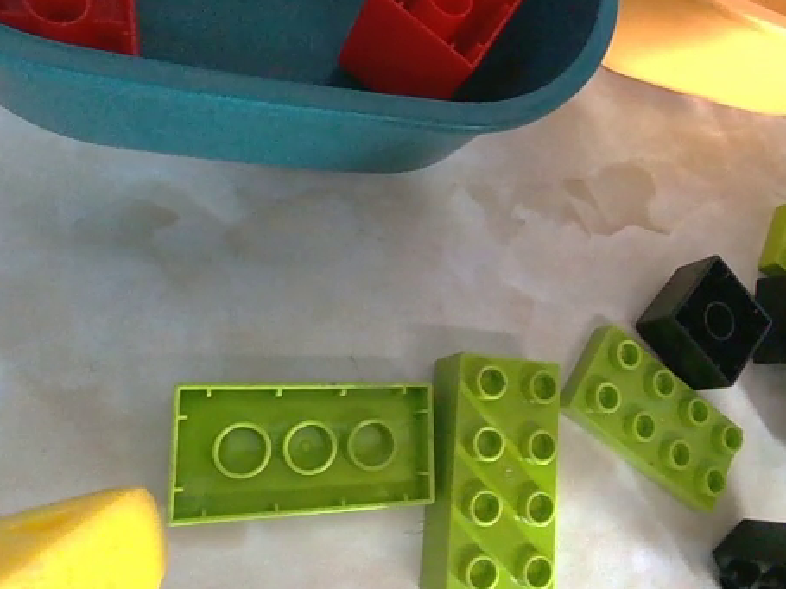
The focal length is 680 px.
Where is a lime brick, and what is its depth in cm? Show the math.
Location: (489, 546)
Opposite edges: (437, 478), (554, 482)
Apparent size = sqrt((554 - 437)**2 + (482 - 478)**2) = 117 px
Actual size ~ 3.3 cm
Depth = focal length * actual size / apparent size = 680 * 3.3 / 117 = 19.2 cm
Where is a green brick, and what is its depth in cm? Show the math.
Location: (258, 451)
Opposite edges: (173, 455), (432, 455)
Apparent size = 432 - 173 = 259 px
Actual size ~ 6.3 cm
Depth = focal length * actual size / apparent size = 680 * 6.3 / 259 = 16.5 cm
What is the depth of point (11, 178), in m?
0.163
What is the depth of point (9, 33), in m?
0.109
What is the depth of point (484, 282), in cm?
21.3
